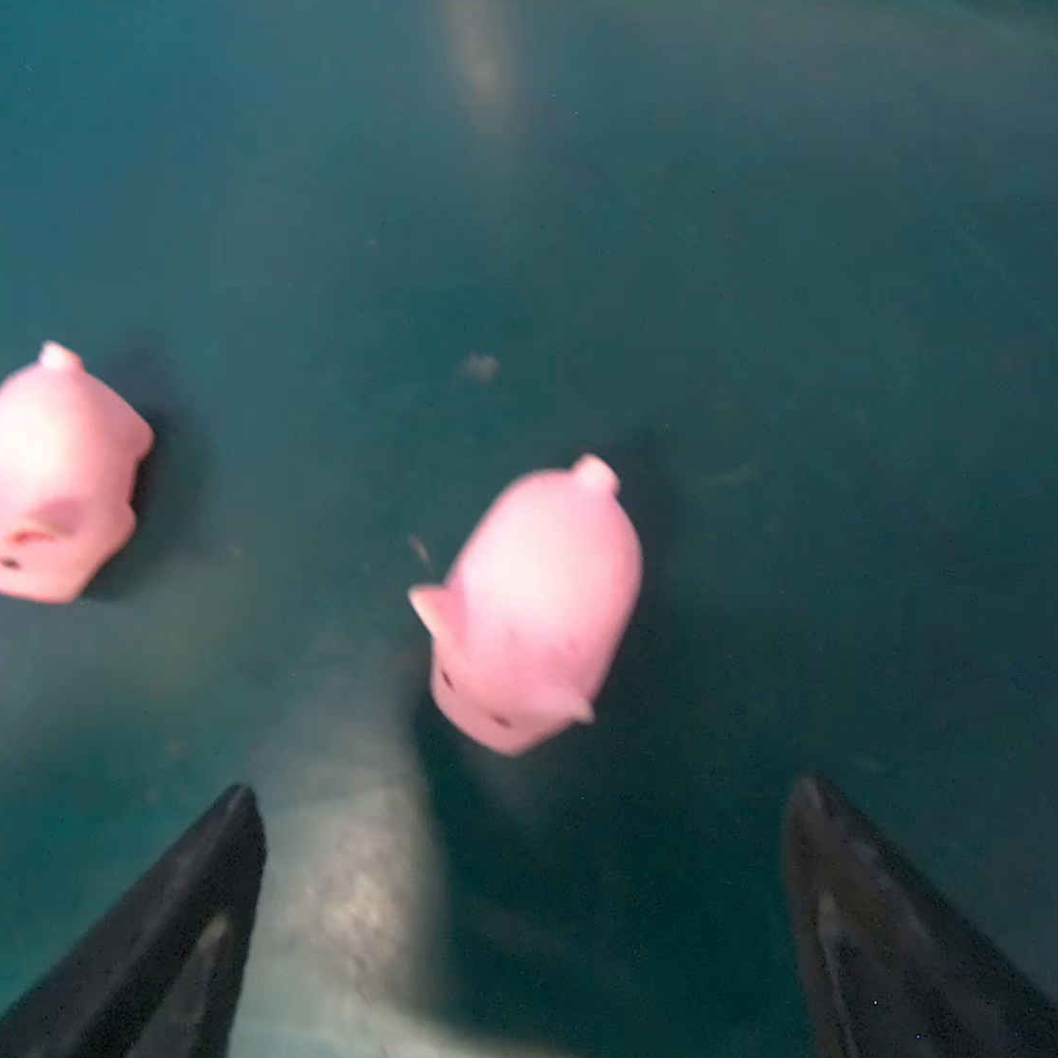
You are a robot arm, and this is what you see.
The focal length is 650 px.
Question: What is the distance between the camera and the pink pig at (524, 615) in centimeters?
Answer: 11 centimeters.

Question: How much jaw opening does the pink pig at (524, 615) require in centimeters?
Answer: 4 centimeters.

